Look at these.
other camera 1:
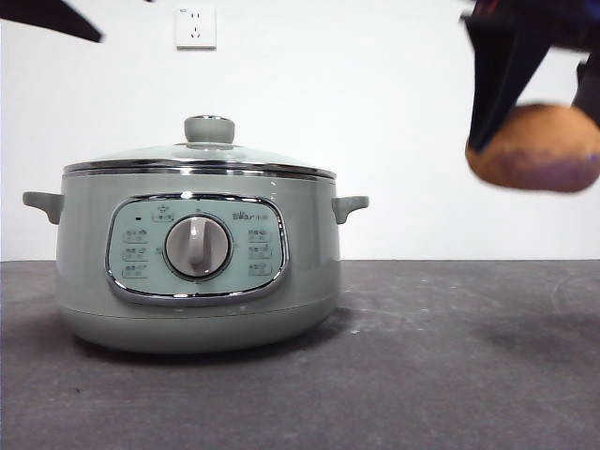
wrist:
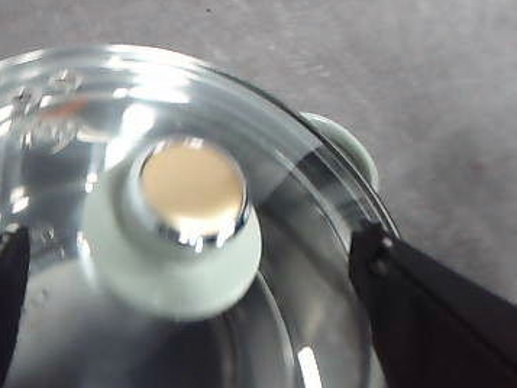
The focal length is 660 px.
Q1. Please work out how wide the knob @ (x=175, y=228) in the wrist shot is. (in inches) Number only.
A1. 2.4

